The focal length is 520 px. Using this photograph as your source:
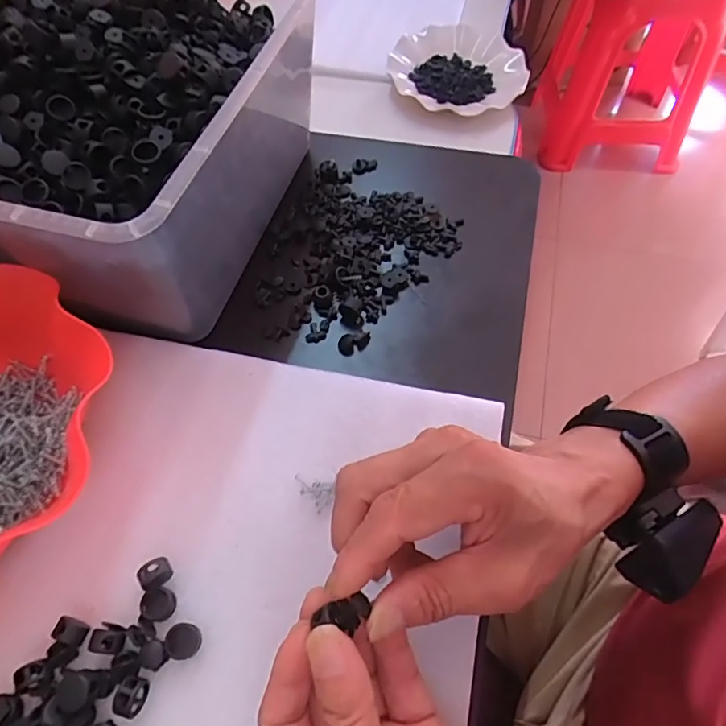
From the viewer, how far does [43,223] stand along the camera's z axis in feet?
0.847

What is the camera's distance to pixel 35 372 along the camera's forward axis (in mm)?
354

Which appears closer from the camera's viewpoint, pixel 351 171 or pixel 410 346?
pixel 410 346

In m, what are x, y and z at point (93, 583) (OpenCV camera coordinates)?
(-0.151, 0.123, 0.289)

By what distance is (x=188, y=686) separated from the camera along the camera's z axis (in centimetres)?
26.6

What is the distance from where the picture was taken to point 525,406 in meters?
1.504

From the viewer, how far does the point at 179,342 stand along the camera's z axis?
375mm

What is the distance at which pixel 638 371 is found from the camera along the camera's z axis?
1589mm

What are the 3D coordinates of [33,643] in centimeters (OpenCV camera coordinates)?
(-17.4, 14.8, 27.2)

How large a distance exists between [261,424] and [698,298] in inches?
68.31

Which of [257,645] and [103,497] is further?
[103,497]

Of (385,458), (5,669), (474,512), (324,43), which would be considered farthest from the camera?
(324,43)

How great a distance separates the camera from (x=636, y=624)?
0.354 metres

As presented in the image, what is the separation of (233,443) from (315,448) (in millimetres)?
54

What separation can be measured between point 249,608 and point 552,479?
0.583 feet

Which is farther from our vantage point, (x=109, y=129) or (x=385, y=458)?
(x=109, y=129)

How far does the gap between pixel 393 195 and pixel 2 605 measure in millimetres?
401

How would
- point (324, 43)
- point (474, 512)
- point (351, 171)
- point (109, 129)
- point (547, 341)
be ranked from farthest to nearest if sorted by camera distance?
point (547, 341), point (324, 43), point (351, 171), point (109, 129), point (474, 512)

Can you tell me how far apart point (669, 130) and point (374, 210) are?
63.62 inches

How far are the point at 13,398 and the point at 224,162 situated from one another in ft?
0.686

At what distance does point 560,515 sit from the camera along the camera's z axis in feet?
0.755

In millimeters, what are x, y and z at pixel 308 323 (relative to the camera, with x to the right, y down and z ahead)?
(-41, -29, 388)

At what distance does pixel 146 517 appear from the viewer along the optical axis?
0.998 ft
